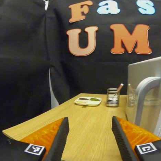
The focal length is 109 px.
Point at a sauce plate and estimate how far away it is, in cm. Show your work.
Pixel: (88, 101)
Edges: (74, 101), (101, 101)
Span in pixels = 101 - 74 = 27 px
Physical span ~ 17.0 cm
Distance = focal length * physical span / span in pixels = 109 * 17.0 / 27 = 68.6 cm
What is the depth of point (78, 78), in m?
1.028
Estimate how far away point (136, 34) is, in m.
0.847
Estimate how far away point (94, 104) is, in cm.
61.5
